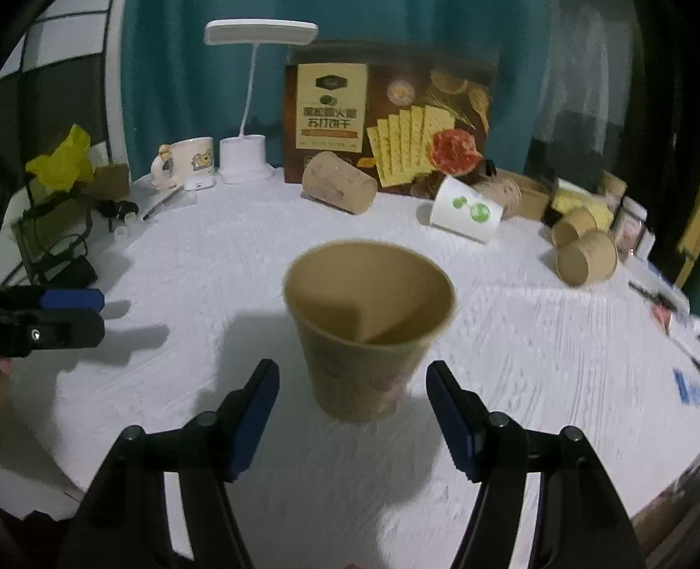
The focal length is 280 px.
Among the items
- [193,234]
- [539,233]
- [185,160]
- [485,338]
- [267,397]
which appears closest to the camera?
[267,397]

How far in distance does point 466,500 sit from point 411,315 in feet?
0.365

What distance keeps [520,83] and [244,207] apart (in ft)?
1.715

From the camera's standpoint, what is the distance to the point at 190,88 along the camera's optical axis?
0.440 metres

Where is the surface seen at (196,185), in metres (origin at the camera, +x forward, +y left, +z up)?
(0.411, 0.269, 0.174)

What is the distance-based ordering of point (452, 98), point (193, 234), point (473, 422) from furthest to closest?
point (452, 98)
point (193, 234)
point (473, 422)

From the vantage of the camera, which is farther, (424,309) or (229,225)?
(229,225)

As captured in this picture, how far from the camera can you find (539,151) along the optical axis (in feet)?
2.438

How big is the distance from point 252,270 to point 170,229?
166mm

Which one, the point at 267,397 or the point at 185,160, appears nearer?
the point at 267,397

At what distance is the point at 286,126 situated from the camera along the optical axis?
1.294 ft

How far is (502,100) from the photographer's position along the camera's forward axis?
0.371 meters

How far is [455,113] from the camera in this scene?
13.38 inches

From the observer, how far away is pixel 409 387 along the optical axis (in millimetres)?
167

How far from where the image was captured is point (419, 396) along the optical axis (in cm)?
16.2

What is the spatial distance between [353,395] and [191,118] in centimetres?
68.7

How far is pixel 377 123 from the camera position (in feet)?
1.221

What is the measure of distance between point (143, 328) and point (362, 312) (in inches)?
7.10

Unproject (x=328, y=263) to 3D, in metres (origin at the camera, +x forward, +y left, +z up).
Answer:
(0.140, 0.011, 0.011)

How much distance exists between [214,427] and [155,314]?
0.592 feet

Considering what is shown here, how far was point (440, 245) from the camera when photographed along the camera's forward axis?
0.313 m

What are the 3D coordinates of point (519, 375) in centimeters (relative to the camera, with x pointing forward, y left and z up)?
(17.2, -12.7, -6.8)

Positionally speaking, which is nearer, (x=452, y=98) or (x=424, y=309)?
(x=424, y=309)
